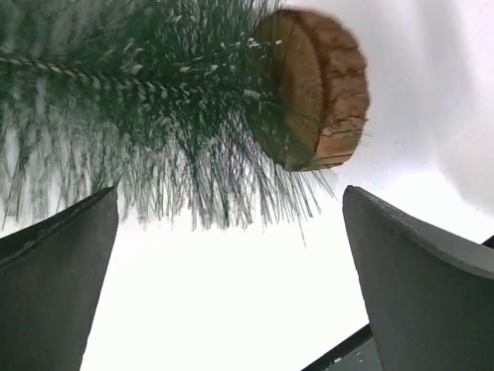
What's the fingertip-to-target distance if the target is the slim dark green bottle-brush tree? Answer in millimetres.
Answer:
106 mm from the fingertips.
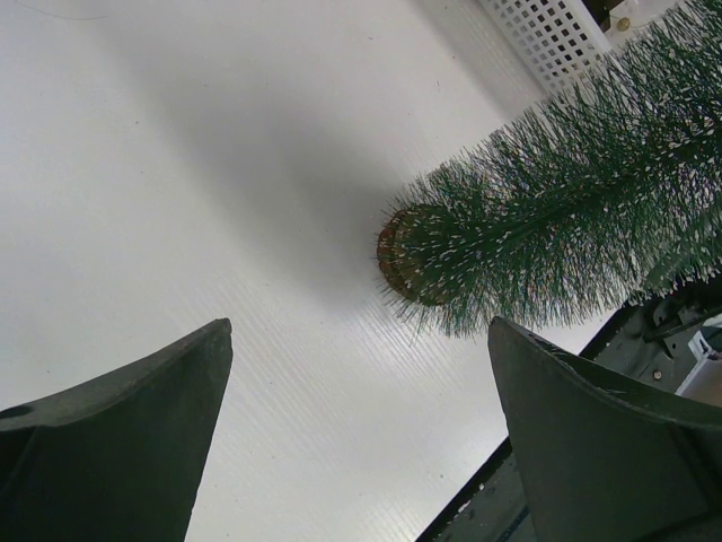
What's the fingertip-to-target distance if the target is the slim dark green bottle-brush tree? Answer in millimetres.
Answer:
134 mm from the fingertips.
